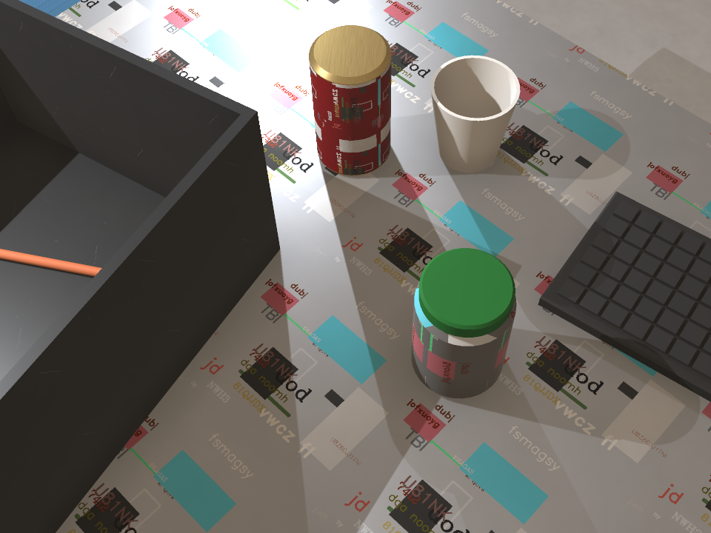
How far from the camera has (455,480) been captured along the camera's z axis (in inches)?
26.37

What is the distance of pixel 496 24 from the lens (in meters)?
0.92

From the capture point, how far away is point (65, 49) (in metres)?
0.71

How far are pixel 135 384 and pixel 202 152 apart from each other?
0.18m

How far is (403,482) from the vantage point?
0.67m

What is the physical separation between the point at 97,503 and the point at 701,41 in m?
1.98

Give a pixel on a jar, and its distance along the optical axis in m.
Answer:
(462,322), 0.615 m

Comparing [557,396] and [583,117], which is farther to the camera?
[583,117]

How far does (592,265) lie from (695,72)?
5.247ft

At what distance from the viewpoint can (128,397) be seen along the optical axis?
0.66 metres

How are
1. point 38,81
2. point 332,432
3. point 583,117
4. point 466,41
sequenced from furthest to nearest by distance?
point 466,41
point 583,117
point 38,81
point 332,432

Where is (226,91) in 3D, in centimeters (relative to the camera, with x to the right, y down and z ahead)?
(-12.3, -16.7, 88.3)

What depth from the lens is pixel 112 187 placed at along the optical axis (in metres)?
0.82

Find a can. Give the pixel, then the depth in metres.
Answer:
[352, 98], 0.737 metres

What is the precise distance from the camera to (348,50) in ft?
2.42

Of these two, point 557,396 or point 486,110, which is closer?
point 557,396

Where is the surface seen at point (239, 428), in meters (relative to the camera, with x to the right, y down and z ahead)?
(-0.087, 0.121, 0.696)

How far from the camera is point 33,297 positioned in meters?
0.76

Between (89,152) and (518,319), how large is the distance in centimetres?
40.4
